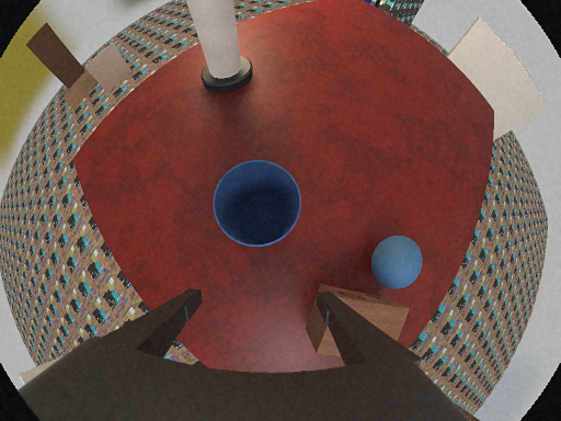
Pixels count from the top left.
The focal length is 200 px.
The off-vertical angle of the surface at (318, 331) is 1°.
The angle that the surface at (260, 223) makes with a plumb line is 90°.
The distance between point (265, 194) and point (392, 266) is 173 mm.
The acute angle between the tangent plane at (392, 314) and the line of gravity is 90°.
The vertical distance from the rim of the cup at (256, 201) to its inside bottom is 92 mm.
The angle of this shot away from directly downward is 10°.
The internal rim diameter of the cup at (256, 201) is 66 mm.
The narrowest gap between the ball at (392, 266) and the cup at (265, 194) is 108 mm.
